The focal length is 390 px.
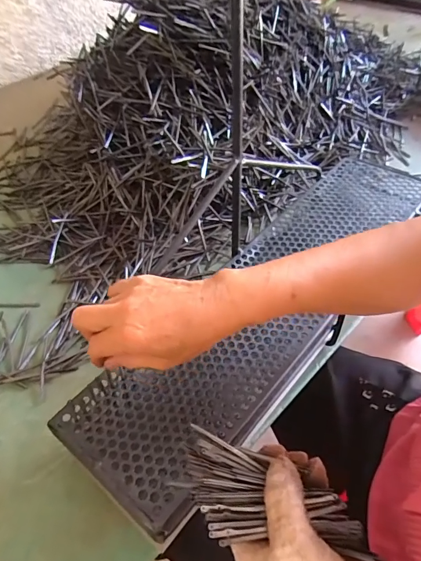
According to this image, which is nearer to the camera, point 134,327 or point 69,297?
point 134,327

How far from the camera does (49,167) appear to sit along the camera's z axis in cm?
78.4

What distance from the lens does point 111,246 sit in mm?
622

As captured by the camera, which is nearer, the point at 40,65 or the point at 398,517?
the point at 398,517

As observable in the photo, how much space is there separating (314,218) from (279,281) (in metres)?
0.278

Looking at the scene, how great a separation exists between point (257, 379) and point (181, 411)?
0.084m

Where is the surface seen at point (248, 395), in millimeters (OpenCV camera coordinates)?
(37, 113, 379)

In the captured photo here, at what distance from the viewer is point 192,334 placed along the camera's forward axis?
29.8cm

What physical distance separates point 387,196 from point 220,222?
0.840 feet

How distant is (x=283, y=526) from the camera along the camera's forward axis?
0.245 m

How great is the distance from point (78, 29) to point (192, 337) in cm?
121.5

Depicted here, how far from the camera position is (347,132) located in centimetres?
84.4

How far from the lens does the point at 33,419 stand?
1.464ft

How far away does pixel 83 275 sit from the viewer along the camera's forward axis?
58.7 cm

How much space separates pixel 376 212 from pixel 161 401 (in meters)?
0.401

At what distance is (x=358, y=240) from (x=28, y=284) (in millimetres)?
477

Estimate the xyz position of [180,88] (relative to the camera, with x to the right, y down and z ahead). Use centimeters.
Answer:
(-5.4, -33.2, 68.8)

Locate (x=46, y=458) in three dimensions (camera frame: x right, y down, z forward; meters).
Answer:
(-0.183, 0.198, 0.416)

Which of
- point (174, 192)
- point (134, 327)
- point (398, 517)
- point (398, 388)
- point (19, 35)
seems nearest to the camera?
point (134, 327)

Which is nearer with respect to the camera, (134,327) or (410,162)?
(134,327)

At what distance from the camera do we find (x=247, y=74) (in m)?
0.690

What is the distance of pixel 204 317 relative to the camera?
11.77 inches

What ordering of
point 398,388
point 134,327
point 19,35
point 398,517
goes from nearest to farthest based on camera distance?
point 134,327, point 398,517, point 398,388, point 19,35
